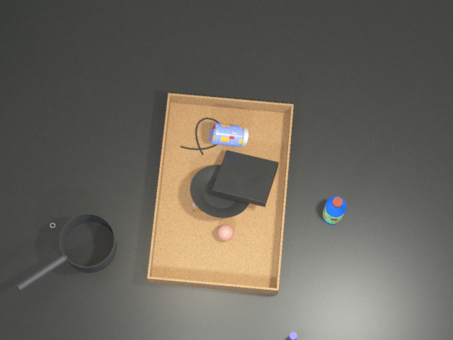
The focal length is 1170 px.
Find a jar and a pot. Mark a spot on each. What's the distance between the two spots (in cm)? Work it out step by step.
Jar: at (228, 134), depth ~ 366.2 cm
Pot: at (82, 246), depth ~ 363.7 cm
Difference in the image plane ~ 57.4 cm
Depth difference = 366.2 - 363.7 = 2.5 cm
Total distance = sqrt(difference in the image plane**2 + depth difference**2) = sqrt(57.4**2 + 2.5**2) = 57.5 cm
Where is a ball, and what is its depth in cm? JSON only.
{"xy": [225, 232], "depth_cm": 360.0}
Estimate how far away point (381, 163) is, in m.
3.725
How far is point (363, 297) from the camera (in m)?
3.602
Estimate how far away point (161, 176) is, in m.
3.673
